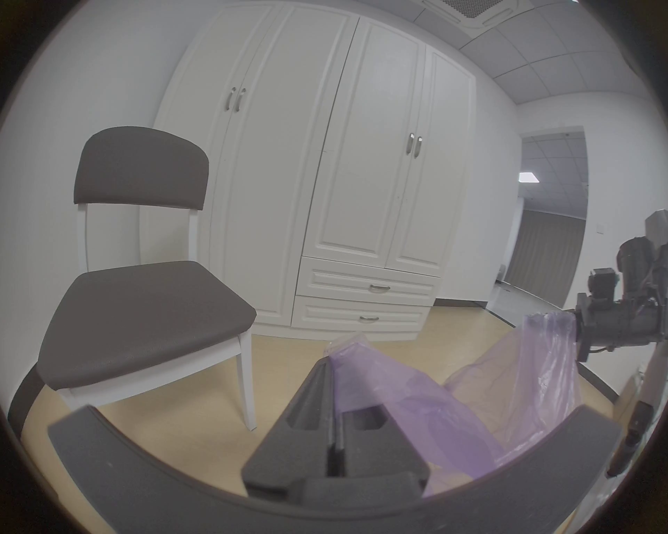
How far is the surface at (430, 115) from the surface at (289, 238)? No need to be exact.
91 cm.

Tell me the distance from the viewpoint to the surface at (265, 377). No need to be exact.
62 cm.

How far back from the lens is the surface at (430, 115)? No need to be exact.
65 cm.

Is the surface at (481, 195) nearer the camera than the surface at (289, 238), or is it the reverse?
The surface at (289, 238).

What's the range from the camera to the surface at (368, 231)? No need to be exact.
78 cm.

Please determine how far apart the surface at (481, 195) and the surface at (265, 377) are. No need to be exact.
229 cm.

